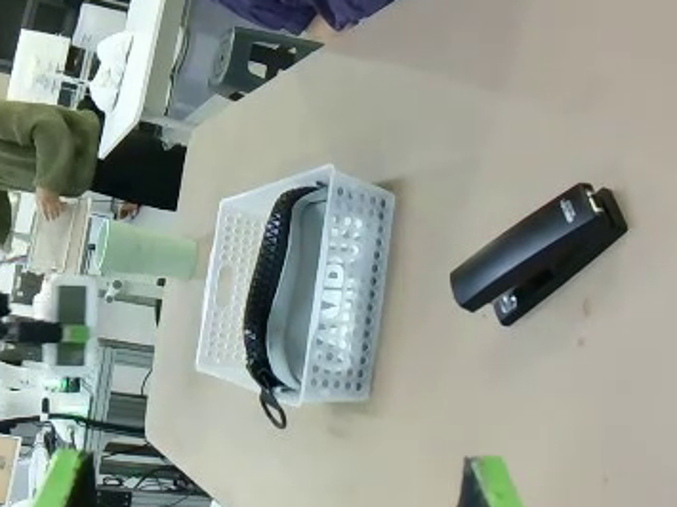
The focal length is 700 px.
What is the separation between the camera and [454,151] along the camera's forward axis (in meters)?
0.620

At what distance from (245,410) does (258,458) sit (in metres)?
0.091

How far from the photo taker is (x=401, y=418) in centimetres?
64.2

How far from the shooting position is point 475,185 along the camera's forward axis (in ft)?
1.914

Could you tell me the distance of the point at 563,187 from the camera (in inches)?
18.76

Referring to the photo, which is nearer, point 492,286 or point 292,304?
point 492,286

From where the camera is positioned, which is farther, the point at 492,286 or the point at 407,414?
the point at 407,414

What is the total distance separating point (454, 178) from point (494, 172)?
2.40 inches

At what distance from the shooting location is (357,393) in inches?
25.08

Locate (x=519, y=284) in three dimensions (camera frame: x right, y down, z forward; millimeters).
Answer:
(116, 20, 435)

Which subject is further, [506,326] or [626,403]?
[506,326]

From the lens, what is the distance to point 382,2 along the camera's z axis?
29.98 inches

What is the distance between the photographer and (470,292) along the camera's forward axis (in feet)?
1.489

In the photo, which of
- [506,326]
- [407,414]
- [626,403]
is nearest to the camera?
[626,403]

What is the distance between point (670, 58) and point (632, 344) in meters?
0.178

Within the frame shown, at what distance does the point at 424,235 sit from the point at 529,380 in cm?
20.4

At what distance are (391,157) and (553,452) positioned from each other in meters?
0.382

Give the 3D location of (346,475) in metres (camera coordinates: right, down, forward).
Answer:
(0.013, 0.234, 0.712)

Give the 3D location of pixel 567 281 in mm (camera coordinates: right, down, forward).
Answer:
(157, 18, 459)

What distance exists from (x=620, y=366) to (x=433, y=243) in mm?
253

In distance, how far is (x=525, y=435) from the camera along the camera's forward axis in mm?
493

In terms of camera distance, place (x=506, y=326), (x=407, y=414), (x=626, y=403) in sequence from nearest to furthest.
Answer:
(x=626, y=403)
(x=506, y=326)
(x=407, y=414)

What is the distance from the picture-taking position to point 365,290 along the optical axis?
62.5cm
